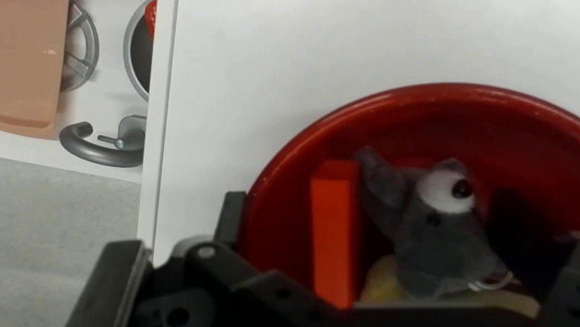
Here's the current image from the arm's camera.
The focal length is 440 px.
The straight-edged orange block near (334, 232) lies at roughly 172 mm from the camera.
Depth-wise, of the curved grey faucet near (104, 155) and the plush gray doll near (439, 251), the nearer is the plush gray doll.
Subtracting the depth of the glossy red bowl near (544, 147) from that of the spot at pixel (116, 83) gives 453 mm.
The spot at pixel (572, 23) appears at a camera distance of 190 mm.
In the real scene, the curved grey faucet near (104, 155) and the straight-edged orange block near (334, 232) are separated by 376 mm, point to point.
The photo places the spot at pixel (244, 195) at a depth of 148 mm.
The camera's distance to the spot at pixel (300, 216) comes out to 191 mm.
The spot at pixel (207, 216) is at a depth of 228 mm.
